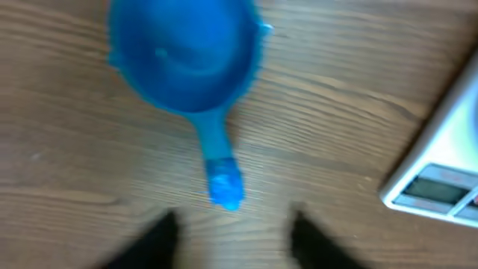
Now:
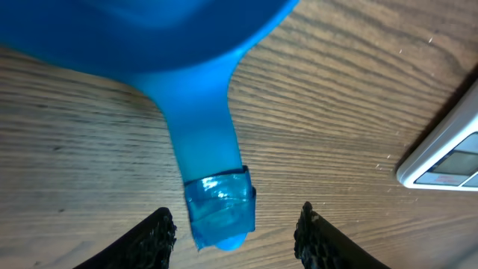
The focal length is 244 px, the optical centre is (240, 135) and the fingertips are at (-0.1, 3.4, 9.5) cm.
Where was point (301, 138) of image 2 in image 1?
[290, 156]
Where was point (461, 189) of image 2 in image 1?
[452, 220]
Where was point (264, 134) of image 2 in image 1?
[263, 150]
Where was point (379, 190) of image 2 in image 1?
[367, 207]
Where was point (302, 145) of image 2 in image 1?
[292, 160]
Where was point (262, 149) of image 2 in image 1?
[263, 160]
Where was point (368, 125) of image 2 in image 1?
[342, 152]
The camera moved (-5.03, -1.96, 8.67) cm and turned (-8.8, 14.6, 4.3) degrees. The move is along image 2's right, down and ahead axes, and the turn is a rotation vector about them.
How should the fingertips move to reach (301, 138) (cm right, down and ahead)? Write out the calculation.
Same point in image 1: (290, 156)
Lens distortion: small
With the camera's turn undone = (290, 156) rotated by (8.8, -14.6, -4.3) degrees = (227, 117)
Disparity in x = 227 - 301 = -74 px
Pixels from centre = 227 - 240 = -13 px
Depth = (focal length × move right - pixels from centre × move ahead) / disparity = (244 × (-5.03) - (-13) × 8.67) / (-74) = (-1227.32 - (-112.71)) / (-74) = -1114.61 / (-74) = 15.1 cm
Right of the camera = (x - centre x) × depth / focal length = (301 - 240) × 15.1 / 244 = 3.8 cm
Down from the camera = (y - centre y) × depth / focal length = (138 - 135) × 15.1 / 244 = 0.2 cm
From the fingertips = (right, down, depth) - fingertips = (3.8, 0.2, 15.1) - (-0.1, 3.4, 9.5) = (3.9, -3.2, 5.6) cm
Between the fingers? no
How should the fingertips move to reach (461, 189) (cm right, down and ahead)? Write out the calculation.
Same point in image 1: (452, 220)
Lens distortion: small
With the camera's turn undone = (452, 220) rotated by (8.8, -14.6, -4.3) degrees = (360, 159)
Disparity in x = 360 - 461 = -101 px
Pixels from centre = 360 - 240 = 120 px
Depth = (focal length × move right - pixels from centre × move ahead) / disparity = (244 × (-5.03) - 120 × 8.67) / (-101) = (-1227.32 - 1040.4) / (-101) = -2267.72 / (-101) = 22.5 cm
Right of the camera ≈ 20.8 cm
Down from the camera ≈ 5.1 cm
From the fingertips = (right, down, depth) - fingertips = (20.8, 5.1, 22.5) - (-0.1, 3.4, 9.5) = (20.9, 1.7, 13.0) cm
Between the fingers? no
